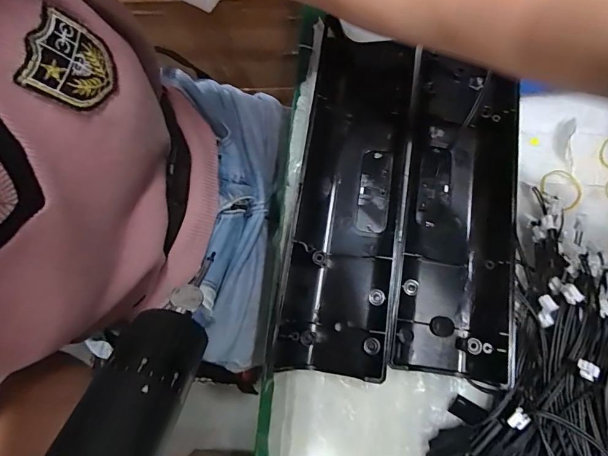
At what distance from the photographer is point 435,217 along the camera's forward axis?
0.267 m

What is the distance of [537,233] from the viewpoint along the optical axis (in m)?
0.247

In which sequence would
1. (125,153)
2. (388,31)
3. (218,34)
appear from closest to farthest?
(388,31), (125,153), (218,34)

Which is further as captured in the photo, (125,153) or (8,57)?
(125,153)

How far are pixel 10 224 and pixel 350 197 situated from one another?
189 mm

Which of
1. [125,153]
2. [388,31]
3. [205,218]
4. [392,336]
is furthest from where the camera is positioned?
[205,218]

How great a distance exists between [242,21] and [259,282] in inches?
18.63

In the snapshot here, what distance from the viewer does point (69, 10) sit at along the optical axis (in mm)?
205

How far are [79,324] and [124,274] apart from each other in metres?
0.047

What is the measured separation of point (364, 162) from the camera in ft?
0.935

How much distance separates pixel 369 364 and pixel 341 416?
0.036 meters

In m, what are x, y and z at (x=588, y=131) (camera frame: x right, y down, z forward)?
(0.218, -0.073, 0.275)

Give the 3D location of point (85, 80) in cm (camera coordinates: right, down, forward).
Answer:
(-11.3, -7.8, 21.8)

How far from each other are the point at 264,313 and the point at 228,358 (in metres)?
0.073

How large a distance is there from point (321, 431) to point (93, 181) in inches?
8.09

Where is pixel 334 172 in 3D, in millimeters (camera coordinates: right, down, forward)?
(24, -41, 286)

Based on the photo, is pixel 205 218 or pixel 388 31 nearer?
pixel 388 31

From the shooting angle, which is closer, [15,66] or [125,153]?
[15,66]

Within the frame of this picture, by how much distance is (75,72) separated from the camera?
212 millimetres

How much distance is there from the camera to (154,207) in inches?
13.65

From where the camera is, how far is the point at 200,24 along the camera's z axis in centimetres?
69.5

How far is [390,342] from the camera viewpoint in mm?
240

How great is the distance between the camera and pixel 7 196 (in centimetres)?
19.6
